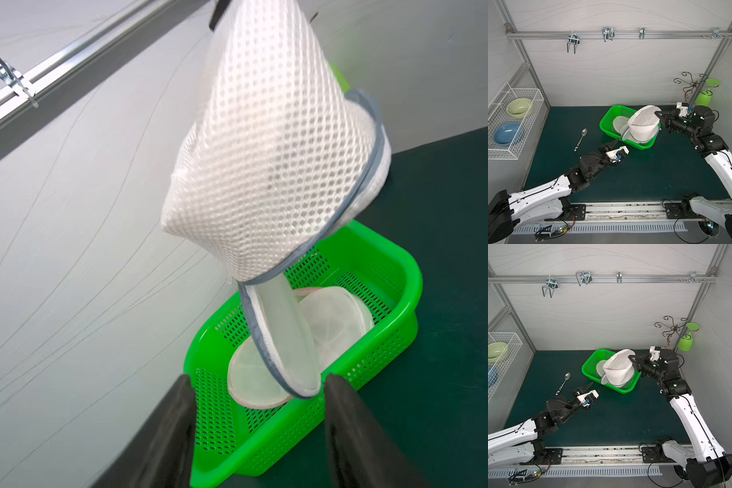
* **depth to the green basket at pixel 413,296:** 282 millimetres
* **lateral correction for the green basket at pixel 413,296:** 157 millimetres right
